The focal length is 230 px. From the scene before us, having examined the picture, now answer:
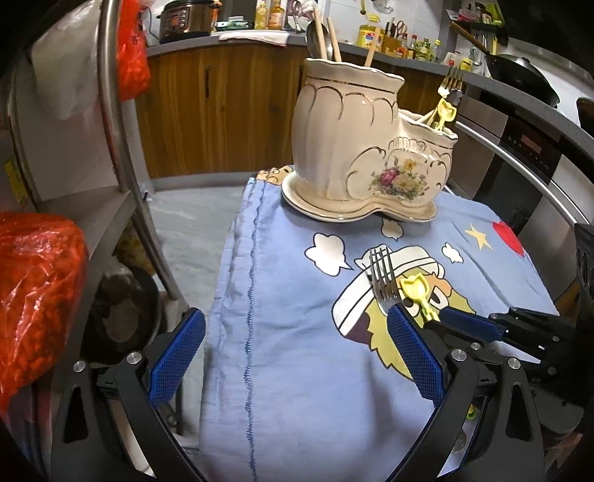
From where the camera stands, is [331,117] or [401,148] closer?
[331,117]

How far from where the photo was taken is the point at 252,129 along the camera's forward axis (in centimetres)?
95.5

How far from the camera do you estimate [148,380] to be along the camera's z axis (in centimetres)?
5.4

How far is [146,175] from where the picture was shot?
3.177ft

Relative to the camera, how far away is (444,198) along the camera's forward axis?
0.30 meters

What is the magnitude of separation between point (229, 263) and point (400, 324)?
0.14 metres

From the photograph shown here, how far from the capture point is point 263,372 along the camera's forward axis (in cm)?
12.2

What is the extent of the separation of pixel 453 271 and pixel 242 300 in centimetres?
21.1

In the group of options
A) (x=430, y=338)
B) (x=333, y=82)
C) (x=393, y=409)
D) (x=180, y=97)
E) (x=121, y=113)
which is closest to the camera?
(x=430, y=338)

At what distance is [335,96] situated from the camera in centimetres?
13.8

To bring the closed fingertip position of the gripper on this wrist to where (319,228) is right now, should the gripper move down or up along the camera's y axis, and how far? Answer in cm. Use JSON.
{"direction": "up", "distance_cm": 5.0}

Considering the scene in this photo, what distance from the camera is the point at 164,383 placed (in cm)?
6.1

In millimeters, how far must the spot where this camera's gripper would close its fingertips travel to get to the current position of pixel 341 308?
47

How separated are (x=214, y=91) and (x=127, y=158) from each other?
722mm

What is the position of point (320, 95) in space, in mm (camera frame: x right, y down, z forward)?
(17, -111, 143)

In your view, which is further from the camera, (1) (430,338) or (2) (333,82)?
(2) (333,82)

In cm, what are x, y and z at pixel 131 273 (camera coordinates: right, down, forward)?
(-44.9, 7.6, 50.0)

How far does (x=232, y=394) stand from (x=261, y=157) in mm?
1104

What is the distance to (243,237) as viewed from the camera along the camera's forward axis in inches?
7.59

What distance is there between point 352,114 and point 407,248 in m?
0.14

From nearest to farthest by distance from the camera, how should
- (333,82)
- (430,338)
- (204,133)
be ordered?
1. (430,338)
2. (333,82)
3. (204,133)

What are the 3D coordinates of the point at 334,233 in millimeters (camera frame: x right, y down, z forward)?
(35, -11, 217)

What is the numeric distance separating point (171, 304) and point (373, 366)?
57.7 centimetres

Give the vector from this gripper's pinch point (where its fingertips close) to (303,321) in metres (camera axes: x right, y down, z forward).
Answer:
(0.004, 0.018, 0.021)

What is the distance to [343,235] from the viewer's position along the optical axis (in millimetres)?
216

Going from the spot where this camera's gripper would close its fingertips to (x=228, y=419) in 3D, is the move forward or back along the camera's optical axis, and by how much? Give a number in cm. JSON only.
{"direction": "back", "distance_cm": 3.4}
